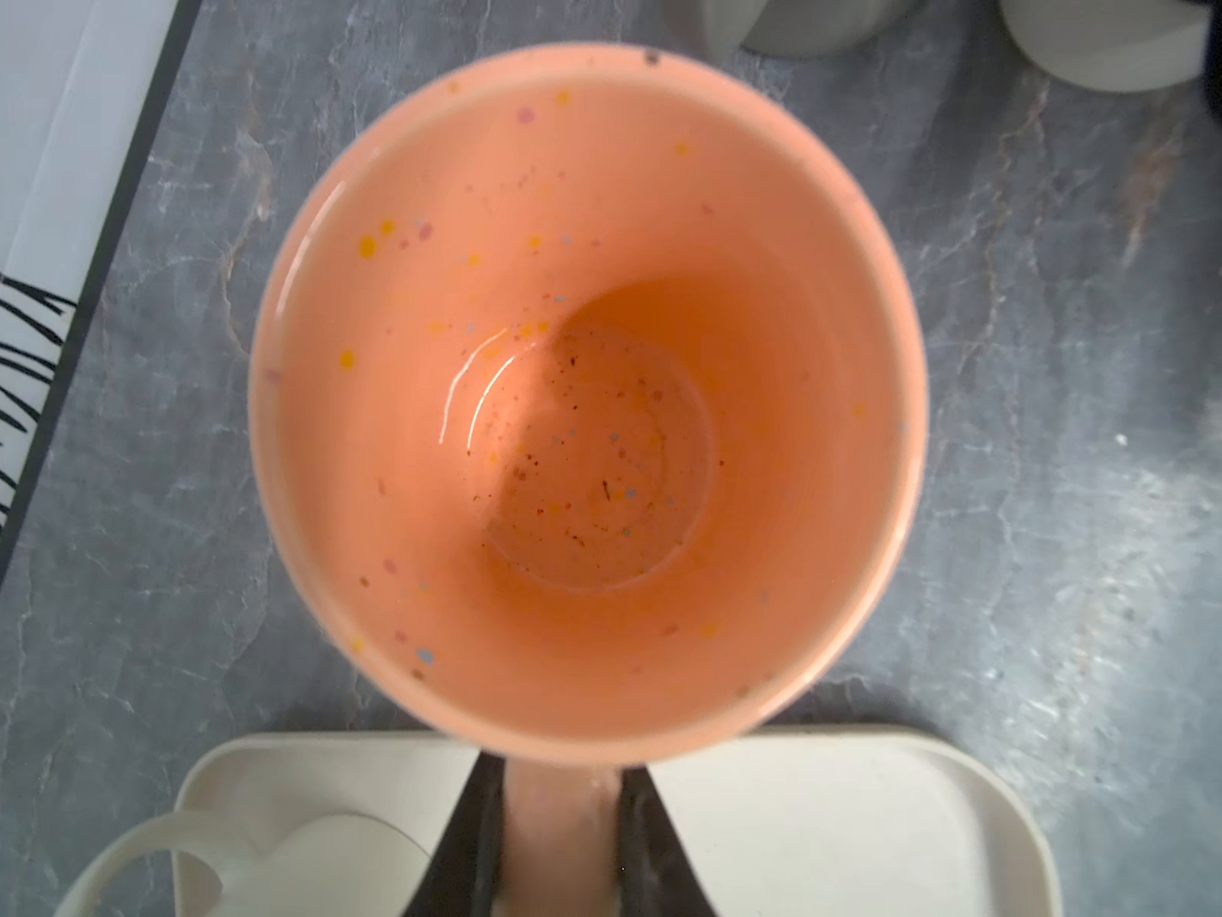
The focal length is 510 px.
Operator: the mug @ (568, 422), width
1) 146 millimeters
2) 51 millimeters
3) 87 millimeters
Robot: 3)
